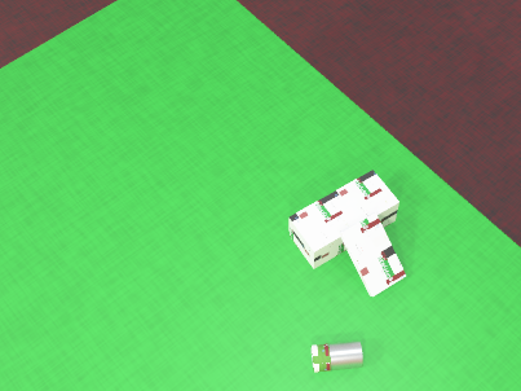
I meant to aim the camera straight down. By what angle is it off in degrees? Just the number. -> 31
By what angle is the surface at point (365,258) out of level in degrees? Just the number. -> 36
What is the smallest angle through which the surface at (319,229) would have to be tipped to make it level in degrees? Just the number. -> 0
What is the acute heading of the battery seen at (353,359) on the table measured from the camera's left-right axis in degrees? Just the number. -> 4
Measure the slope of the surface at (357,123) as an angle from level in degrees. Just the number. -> 0
